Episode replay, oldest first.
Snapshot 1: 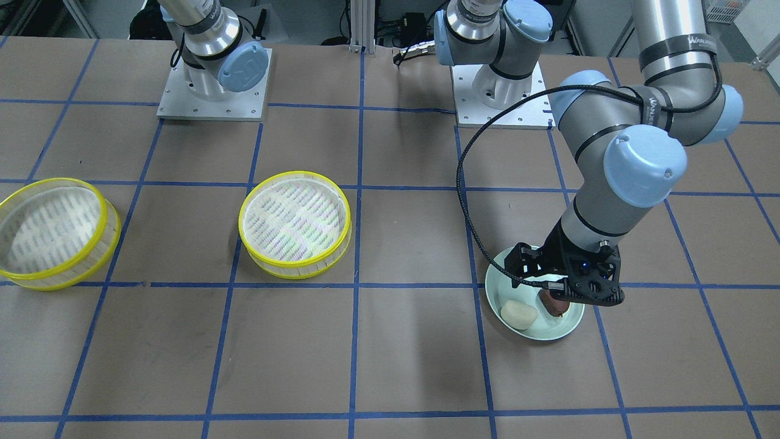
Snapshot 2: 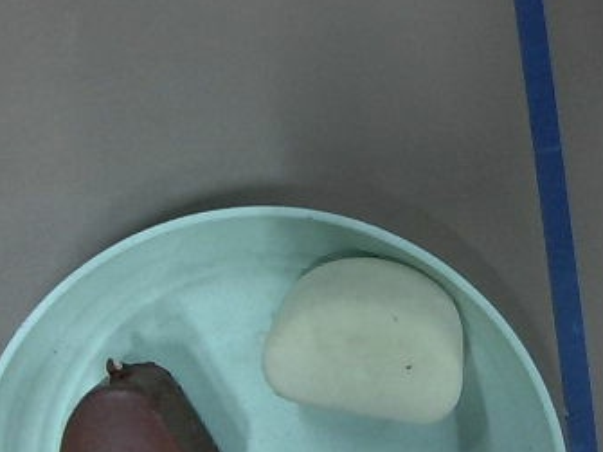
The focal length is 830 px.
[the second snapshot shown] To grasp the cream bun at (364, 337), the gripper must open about 5.9 cm.
